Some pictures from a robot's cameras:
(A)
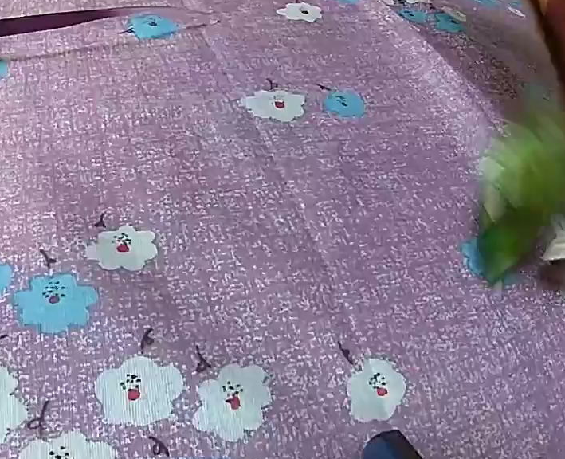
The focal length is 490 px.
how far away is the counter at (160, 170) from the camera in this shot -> 0.164 metres
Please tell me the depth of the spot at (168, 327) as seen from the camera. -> 0.126 metres
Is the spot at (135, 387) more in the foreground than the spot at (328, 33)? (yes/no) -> Yes
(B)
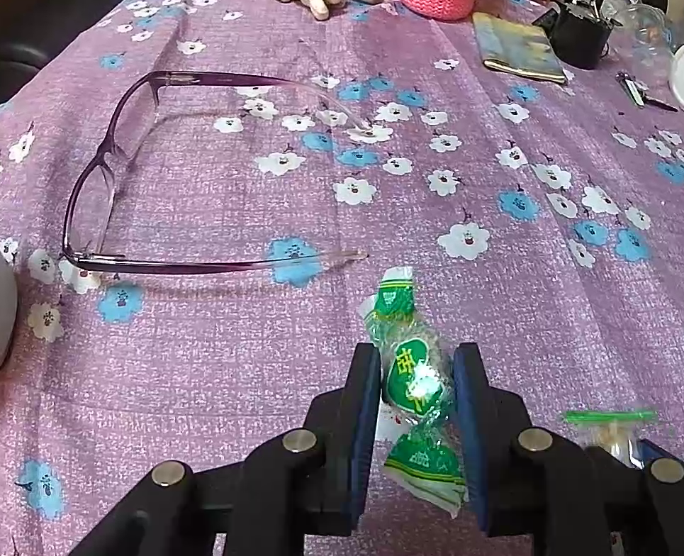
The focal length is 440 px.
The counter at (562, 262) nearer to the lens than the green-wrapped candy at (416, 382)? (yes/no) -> No
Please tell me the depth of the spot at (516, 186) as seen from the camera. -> 0.239 metres
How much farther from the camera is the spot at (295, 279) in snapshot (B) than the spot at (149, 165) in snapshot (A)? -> 0.036 metres
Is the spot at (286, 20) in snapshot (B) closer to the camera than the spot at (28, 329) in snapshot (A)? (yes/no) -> No
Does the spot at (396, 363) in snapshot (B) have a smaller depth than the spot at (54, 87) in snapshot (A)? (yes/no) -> Yes
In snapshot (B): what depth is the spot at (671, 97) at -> 0.339 metres
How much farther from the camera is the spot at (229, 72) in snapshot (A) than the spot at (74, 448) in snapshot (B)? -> 0.068 metres
